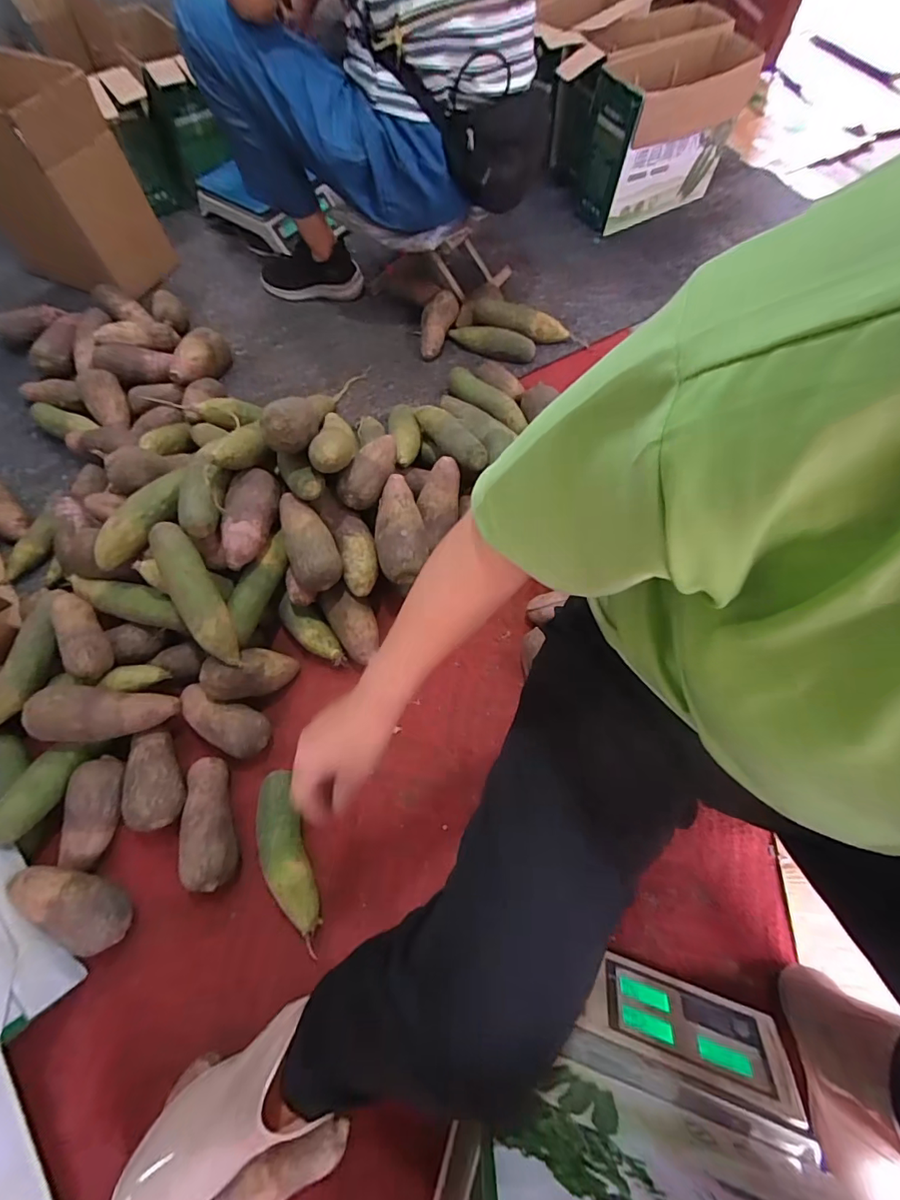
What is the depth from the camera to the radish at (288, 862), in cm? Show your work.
Edges: (269, 773), (314, 955)
Real span across the line of sight ~ 24.8 cm
Span in the image = sqrt((314 - 269)**2 + (955 - 773)**2) = 187 px
Focal length ~ 470 px
Distance = focal length * real span / span in the image = 470 * 24.8 / 187 = 62.3 cm
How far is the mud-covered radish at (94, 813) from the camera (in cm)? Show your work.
Edges: (100, 757), (85, 870)
Real span across the line of sight ~ 15.5 cm
Span in the image = sqrt((100 - 85)**2 + (870 - 757)**2) = 114 px
Distance = focal length * real span / span in the image = 470 * 15.5 / 114 = 63.9 cm
